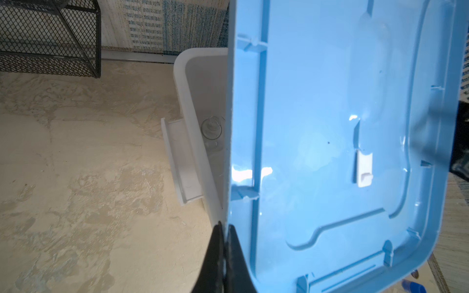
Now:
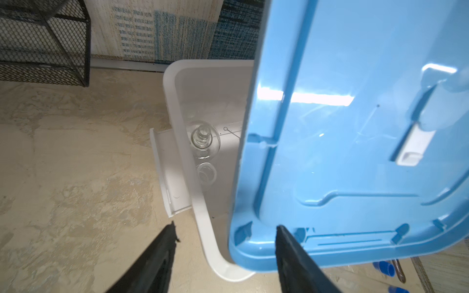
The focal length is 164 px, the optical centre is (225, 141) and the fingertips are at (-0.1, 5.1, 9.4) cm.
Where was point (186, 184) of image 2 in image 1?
[197, 174]
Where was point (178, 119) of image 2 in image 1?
[189, 109]
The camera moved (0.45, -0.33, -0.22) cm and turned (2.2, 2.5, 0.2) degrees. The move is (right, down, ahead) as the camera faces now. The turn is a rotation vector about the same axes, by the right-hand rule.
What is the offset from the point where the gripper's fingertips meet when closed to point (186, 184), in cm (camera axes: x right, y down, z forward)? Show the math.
In image 1: (197, 174)
Lens distortion: small
Without the rotation = (197, 174) rotated by (-2.2, -2.5, -0.2) degrees = (189, 181)
Disparity in x = 189 - 186 = 3 px, too small to triangulate
Depth ≈ 17.1 cm
Right of the camera ≈ -4.1 cm
Down from the camera ≈ 4.2 cm
Offset = (right, down, depth) - fingertips = (-4.1, 4.2, 17.1) - (-0.1, 5.1, 9.4) = (-4.0, -0.9, 7.7) cm
Between the fingers? no
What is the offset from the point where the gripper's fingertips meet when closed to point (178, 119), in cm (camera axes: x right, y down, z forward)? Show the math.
In image 1: (189, 109)
Lens distortion: small
Without the rotation = (189, 109) rotated by (-2.2, -2.5, -0.2) degrees = (182, 115)
Disparity in x = 182 - 178 = 4 px, too small to triangulate
Depth ≈ 18.2 cm
Right of the camera ≈ -5.2 cm
Down from the camera ≈ -2.2 cm
Offset = (right, down, depth) - fingertips = (-5.2, -2.2, 18.2) - (-0.1, 5.1, 9.4) = (-5.1, -7.3, 8.8) cm
Between the fingers? no
